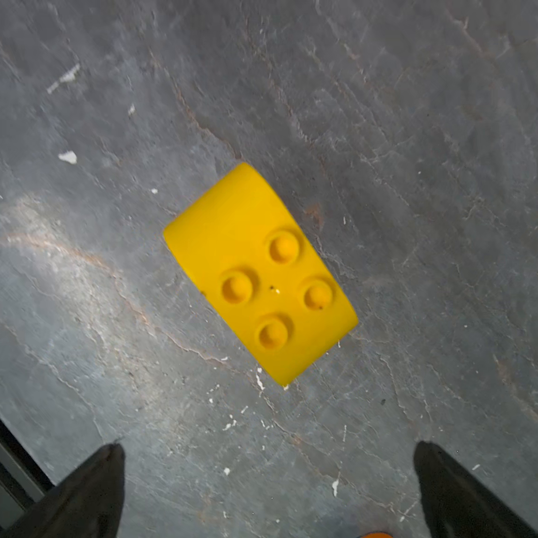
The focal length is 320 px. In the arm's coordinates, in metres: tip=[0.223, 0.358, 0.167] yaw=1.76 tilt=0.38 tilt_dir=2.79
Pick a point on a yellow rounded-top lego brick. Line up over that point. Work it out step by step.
Yellow rounded-top lego brick: pixel (238, 243)
Spot straight below the gripper: (233, 322)
Offset right in the picture ≈ -0.010 m
Offset up in the picture ≈ 0.061 m
Picture right, in the arm's axes = (cos(yaw), sin(yaw)) = (cos(1.76), sin(1.76)) = (-0.188, 0.982)
Picture up, in the arm's axes = (-sin(yaw), cos(yaw)) = (-0.982, -0.188)
Move = offset right × picture right + offset up × picture up = -0.010 × (-0.188, 0.982) + 0.061 × (-0.982, -0.188) = (-0.058, -0.021) m
Target = tip + move = (0.223, 0.358) + (-0.058, -0.021) = (0.165, 0.337) m
Length of the move = √((-0.058)² + (-0.021)²) = 0.062 m
Lined up before the move (within 0.02 m)? 0.062 ≥ 0.02, so no
